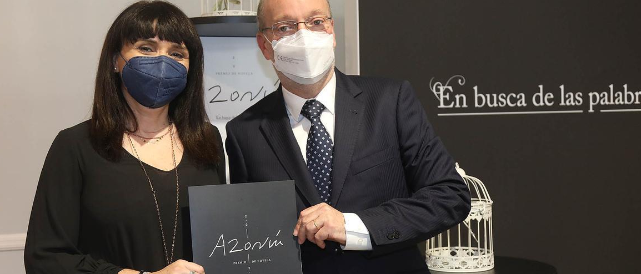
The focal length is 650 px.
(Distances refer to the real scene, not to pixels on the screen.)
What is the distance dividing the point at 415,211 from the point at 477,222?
1.10 meters

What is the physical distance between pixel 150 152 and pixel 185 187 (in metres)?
0.15

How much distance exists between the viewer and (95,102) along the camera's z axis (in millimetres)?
1944

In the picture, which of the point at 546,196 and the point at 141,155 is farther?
the point at 546,196

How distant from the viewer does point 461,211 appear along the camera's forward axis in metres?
1.88

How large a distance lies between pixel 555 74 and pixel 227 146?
1.86 metres

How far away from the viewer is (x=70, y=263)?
176 centimetres

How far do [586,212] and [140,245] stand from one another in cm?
234

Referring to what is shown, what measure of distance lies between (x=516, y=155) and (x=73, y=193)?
2.21 meters

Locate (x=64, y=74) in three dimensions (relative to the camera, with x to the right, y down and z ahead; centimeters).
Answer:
(-140, -34, 354)

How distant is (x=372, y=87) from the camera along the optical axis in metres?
2.01

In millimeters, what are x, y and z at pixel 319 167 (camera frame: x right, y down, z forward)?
(-4, 88, 1895)

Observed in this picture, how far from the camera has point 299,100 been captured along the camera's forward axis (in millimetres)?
2001

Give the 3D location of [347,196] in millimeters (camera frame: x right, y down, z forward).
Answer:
(76, 168, 1849)

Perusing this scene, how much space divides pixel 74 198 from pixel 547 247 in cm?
238

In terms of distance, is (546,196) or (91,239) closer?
(91,239)

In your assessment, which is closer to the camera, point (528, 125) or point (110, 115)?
point (110, 115)

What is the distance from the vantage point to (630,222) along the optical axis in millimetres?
3304

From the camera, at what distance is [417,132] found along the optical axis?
6.33 ft

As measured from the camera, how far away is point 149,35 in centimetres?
190

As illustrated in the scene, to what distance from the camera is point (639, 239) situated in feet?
10.9
